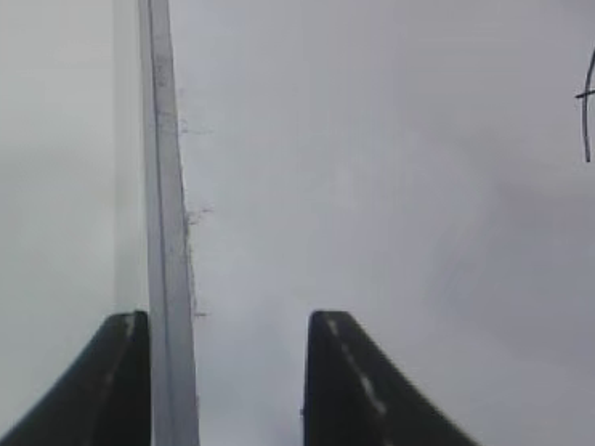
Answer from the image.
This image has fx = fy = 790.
- Which has the larger distance to the camera, the point at column 204, row 182 or the point at column 292, row 8?
- the point at column 292, row 8
- In terms of distance from the camera, by what margin does the point at column 122, row 26 exceed the point at column 430, row 328?
- 9.4 cm
- Along the viewing direction, how far away is the point at column 122, row 422?
- 9.1 cm
- Can you tell how far the point at column 480, row 218 is from the camera?
- 38.3 cm
- In this photo, does the point at column 299, row 337 lie less than 50 cm from the point the shot was taken from?
- yep
